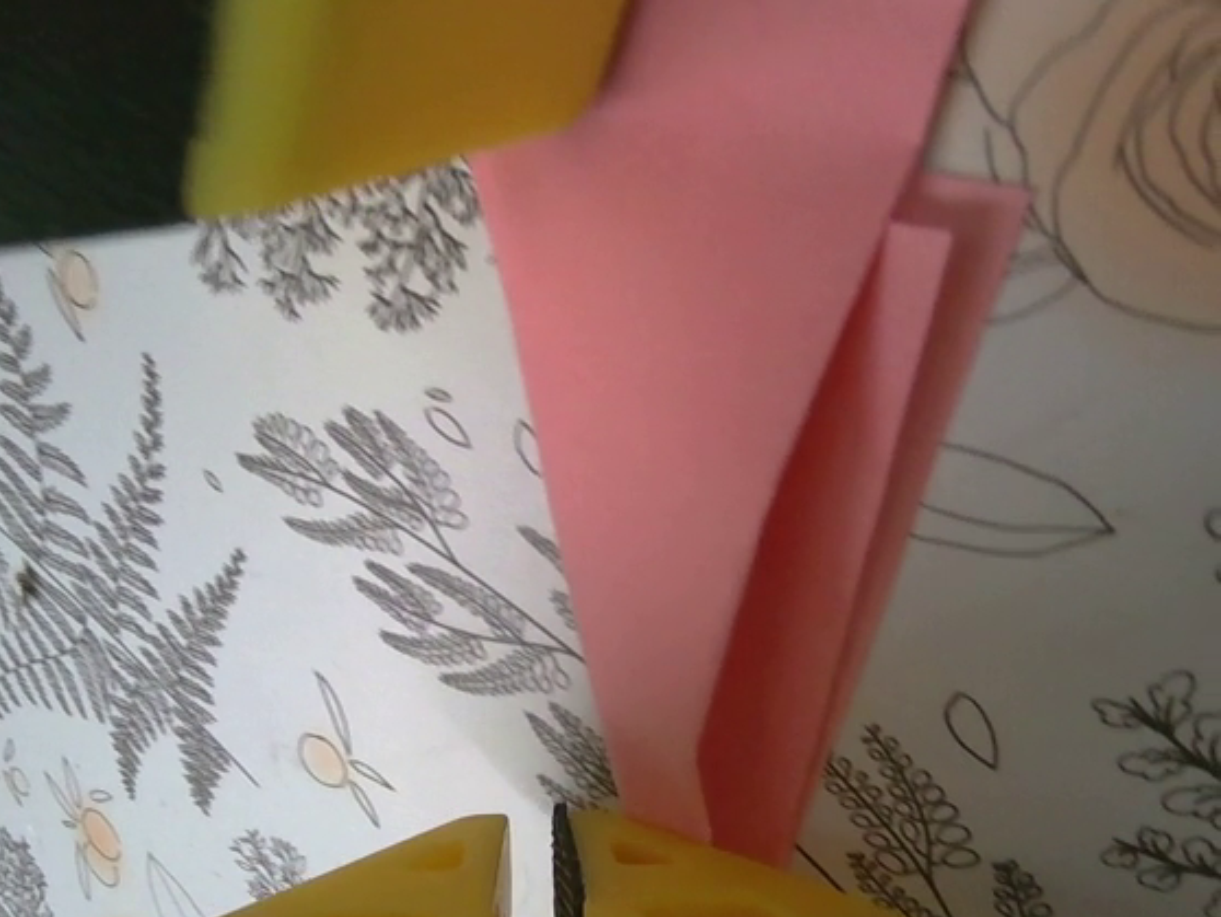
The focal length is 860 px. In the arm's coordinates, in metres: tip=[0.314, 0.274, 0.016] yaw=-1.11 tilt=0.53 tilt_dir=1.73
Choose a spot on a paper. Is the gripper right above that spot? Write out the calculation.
Paper: pixel (740, 436)
Spot straight below the gripper: (565, 817)
Error right in the image ≈ 0.018 m
Error up in the image ≈ 0.046 m
Image right, in the arm's axes = (cos(yaw), sin(yaw)) = (cos(-1.11), sin(-1.11)) = (0.445, -0.896)
Image up, in the arm's axes = (-sin(yaw), cos(yaw)) = (0.896, 0.445)
Move = error right × image right + error up × image up = 0.018 × (0.445, -0.896) + 0.046 × (0.896, 0.445) = (0.049, 0.004) m
New position = tip + move = (0.314, 0.274) + (0.049, 0.004) = (0.363, 0.278) m
Distance to move = √(0.049² + 0.004²) = 0.049 m
Lined up (within 0.02 m)? 0.049 ≥ 0.02, so no
